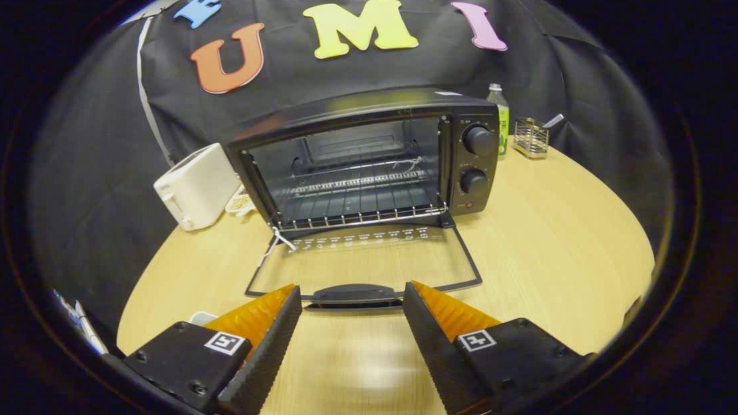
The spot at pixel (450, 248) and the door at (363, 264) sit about 11.5cm from each other.
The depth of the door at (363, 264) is 26.5cm.
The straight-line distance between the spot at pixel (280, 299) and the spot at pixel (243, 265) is 21.9cm.
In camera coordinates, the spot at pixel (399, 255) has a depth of 26.9cm.
